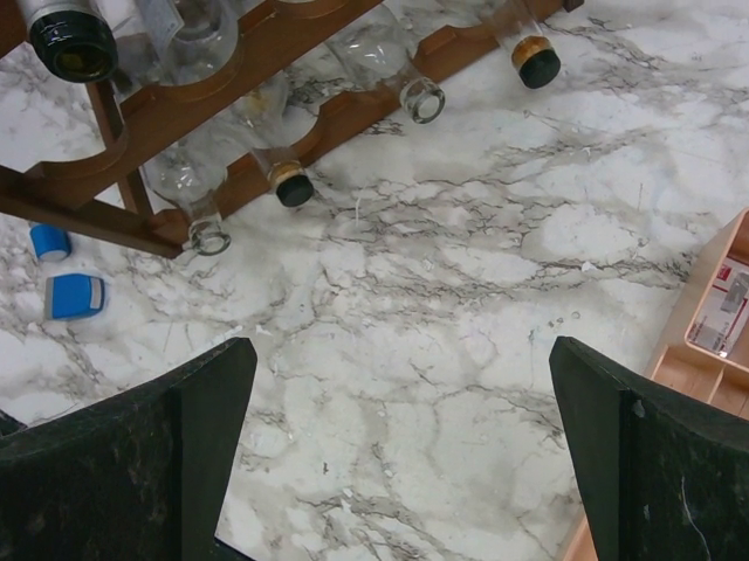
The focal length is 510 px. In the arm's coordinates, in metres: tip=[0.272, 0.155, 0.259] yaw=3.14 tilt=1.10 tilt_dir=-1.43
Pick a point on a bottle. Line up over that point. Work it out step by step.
Bottle: at (73, 41)
Where the gripper would land: (506, 373)
Offset right in the picture ≈ -0.129 m
Offset up in the picture ≈ 0.121 m
Picture right, in the arm's axes = (cos(yaw), sin(yaw)) = (cos(3.14), sin(3.14)) = (-1.000, 0.002)
Picture up, in the arm's axes = (-sin(yaw), cos(yaw)) = (-0.002, -1.000)
Move = offset right × picture right + offset up × picture up = -0.129 × (-1.000, 0.002) + 0.121 × (-0.002, -1.000) = (0.129, -0.121) m
Target = tip + move = (0.272, 0.155) + (0.129, -0.121) = (0.401, 0.034) m
Distance to move = √(0.129² + (-0.121)²) = 0.177 m
Lined up to begin with (within 0.02 m)? 0.177 ≥ 0.02, so no
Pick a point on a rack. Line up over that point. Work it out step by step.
Rack: at (48, 193)
Where the gripper would land: (506, 373)
Offset right in the picture ≈ -0.293 m
Offset up in the picture ≈ 0.125 m
Picture right, in the arm's axes = (cos(yaw), sin(yaw)) = (cos(3.14), sin(3.14)) = (-1.000, 0.002)
Picture up, in the arm's axes = (-sin(yaw), cos(yaw)) = (-0.002, -1.000)
Move = offset right × picture right + offset up × picture up = -0.293 × (-1.000, 0.002) + 0.125 × (-0.002, -1.000) = (0.293, -0.126) m
Target = tip + move = (0.272, 0.155) + (0.293, -0.126) = (0.565, 0.029) m
Distance to move = √(0.293² + (-0.126)²) = 0.319 m
Lined up to begin with (within 0.02 m)? 0.319 ≥ 0.02, so no
